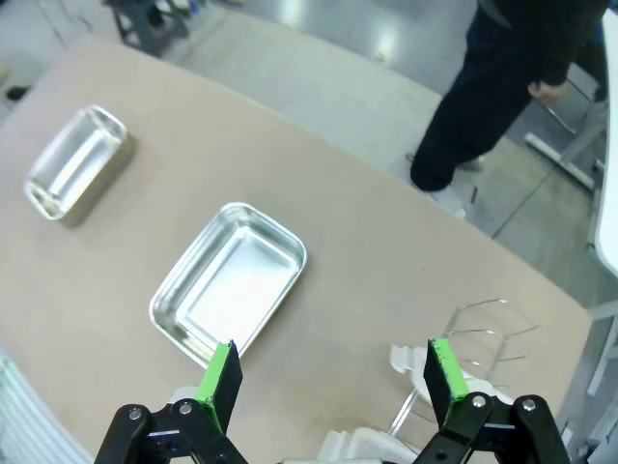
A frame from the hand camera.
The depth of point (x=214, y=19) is 188cm.
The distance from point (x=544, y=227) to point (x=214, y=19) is 225cm.
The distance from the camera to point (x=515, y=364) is 40cm.
